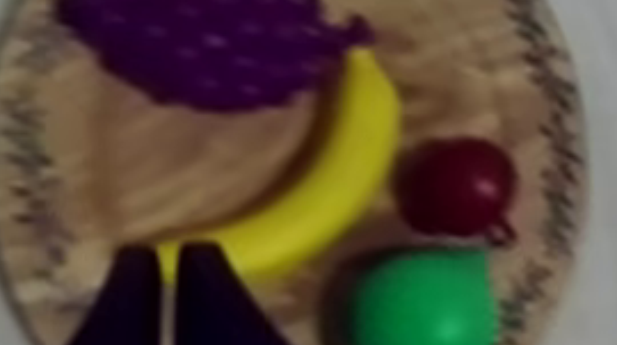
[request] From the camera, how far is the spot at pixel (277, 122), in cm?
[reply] 44.1 cm.
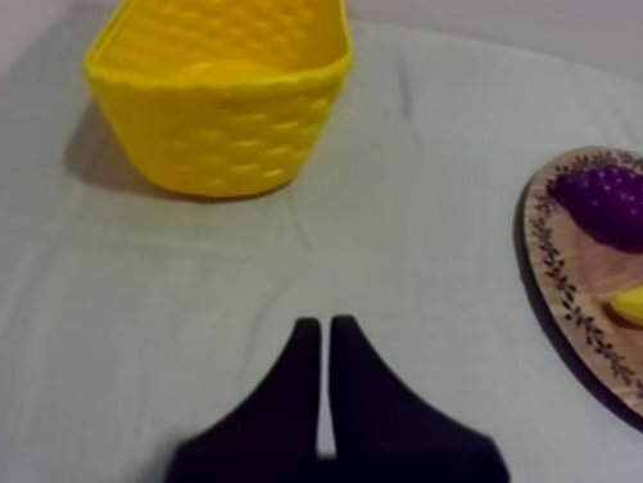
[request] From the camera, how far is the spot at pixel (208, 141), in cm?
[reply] 32.8 cm.
